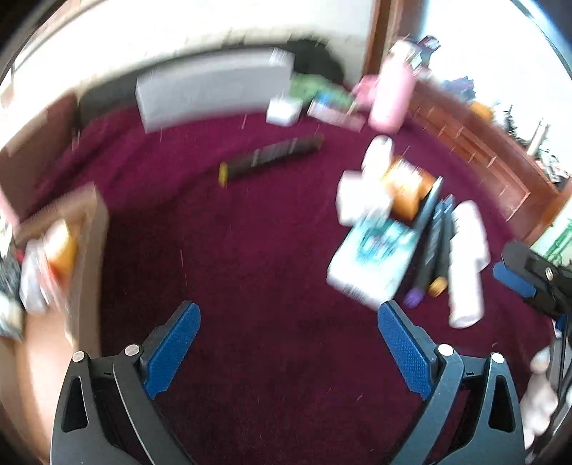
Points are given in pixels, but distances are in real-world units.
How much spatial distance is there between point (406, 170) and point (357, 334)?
20.1cm

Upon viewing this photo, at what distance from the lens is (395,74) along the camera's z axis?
0.258 metres

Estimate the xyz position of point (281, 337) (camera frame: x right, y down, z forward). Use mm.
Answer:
(-3, 67, 142)

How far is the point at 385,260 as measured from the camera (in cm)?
16.1

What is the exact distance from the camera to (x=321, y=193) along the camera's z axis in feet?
0.754

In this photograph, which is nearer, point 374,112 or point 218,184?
point 218,184

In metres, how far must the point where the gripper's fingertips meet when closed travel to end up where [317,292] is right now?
0.041

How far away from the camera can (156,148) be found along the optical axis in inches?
11.03

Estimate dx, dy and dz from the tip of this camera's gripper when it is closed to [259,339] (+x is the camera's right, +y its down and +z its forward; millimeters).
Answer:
(-19, 34, 9)

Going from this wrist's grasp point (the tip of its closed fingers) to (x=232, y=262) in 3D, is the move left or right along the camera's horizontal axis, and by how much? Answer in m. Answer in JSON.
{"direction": "left", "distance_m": 0.044}

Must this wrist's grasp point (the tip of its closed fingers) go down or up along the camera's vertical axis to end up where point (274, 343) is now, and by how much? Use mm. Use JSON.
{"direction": "down", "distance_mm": 36}

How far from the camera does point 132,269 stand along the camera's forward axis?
16.2 centimetres

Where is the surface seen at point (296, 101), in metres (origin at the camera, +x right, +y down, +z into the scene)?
(0.022, -0.294, 0.393)

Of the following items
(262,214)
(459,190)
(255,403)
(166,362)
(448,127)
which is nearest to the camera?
(166,362)

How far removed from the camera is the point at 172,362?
7.4cm

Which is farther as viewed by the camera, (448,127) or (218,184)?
(448,127)

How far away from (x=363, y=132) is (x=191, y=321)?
383mm

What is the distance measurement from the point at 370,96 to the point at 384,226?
15.33 inches

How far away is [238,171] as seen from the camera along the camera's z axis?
0.762 ft

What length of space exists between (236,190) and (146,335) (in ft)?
0.545

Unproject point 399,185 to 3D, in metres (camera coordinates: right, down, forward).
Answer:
(0.123, -0.061, 0.211)

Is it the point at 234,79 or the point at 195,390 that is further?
the point at 234,79

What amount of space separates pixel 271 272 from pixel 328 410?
11.3cm

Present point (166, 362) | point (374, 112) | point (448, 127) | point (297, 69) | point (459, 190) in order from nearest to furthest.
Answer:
point (166, 362)
point (459, 190)
point (374, 112)
point (448, 127)
point (297, 69)

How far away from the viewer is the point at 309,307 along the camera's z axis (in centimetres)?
15.6

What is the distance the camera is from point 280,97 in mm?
343

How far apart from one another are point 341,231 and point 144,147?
33.2 cm
